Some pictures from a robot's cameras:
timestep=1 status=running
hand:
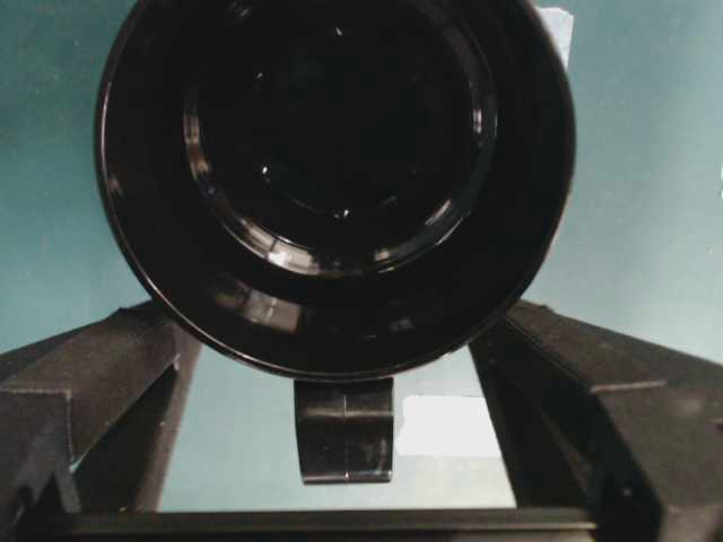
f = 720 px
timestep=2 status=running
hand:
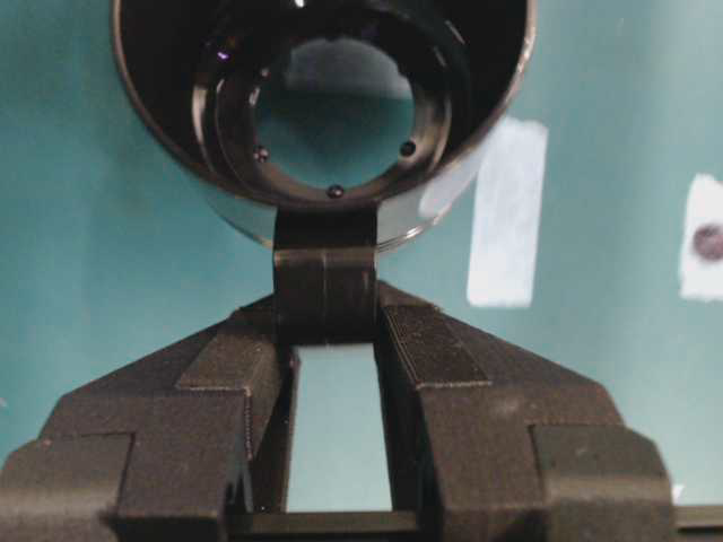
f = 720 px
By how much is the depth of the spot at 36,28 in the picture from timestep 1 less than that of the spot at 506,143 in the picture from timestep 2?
30 mm
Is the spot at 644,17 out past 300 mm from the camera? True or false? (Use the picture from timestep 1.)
False
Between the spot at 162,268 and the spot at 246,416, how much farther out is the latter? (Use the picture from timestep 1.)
About 79 mm
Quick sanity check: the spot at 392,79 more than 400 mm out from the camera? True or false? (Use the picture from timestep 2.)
False
